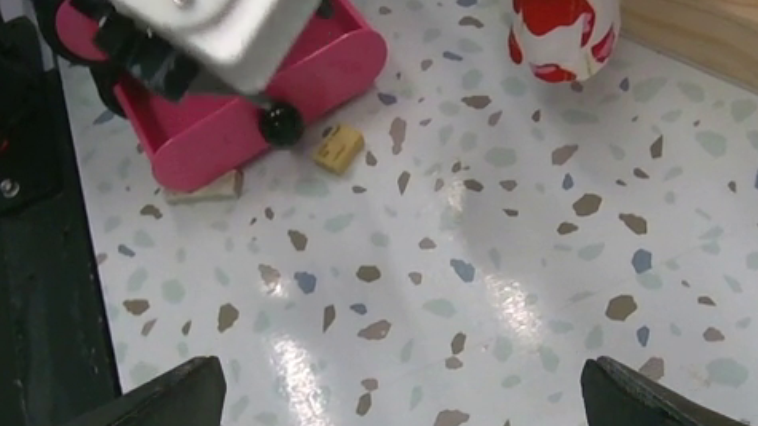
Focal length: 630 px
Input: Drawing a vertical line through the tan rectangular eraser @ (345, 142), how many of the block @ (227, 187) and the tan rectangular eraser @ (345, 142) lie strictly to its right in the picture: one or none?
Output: None
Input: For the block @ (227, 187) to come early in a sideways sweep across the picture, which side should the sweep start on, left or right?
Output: Left
